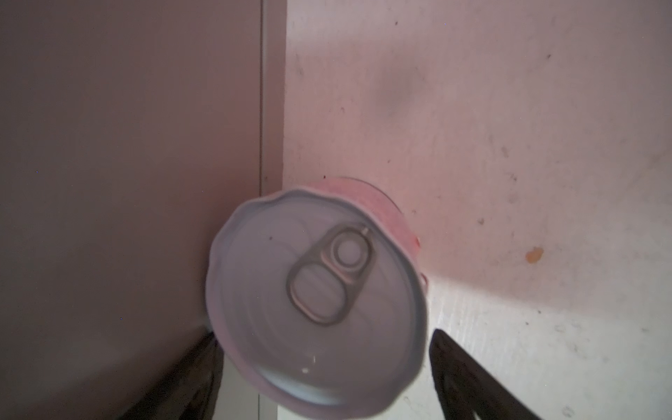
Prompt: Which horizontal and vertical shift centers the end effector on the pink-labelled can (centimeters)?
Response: left 0.1 centimetres; up 3.4 centimetres

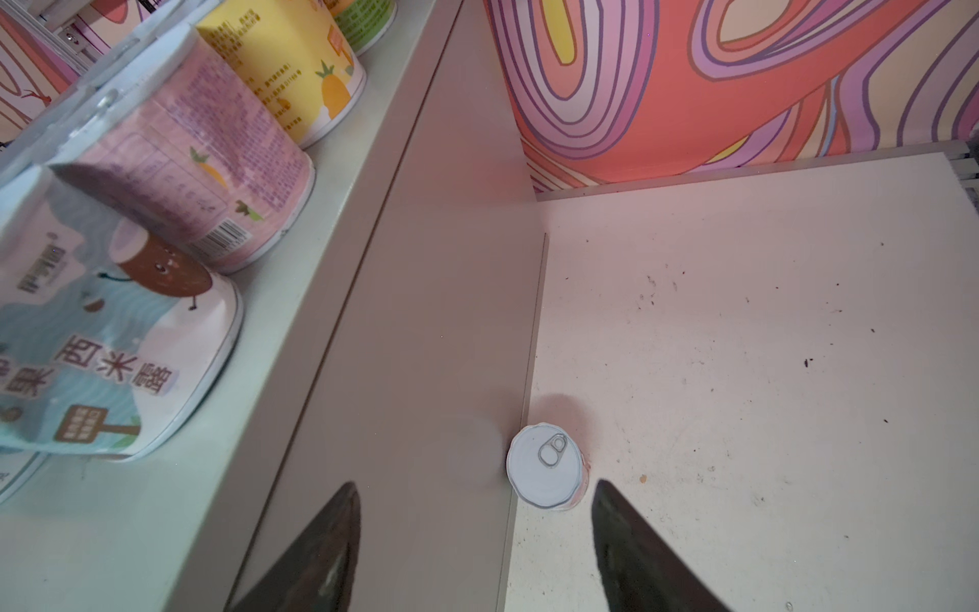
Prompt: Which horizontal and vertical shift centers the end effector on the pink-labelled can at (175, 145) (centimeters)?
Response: left 10.1 centimetres; up 8.0 centimetres

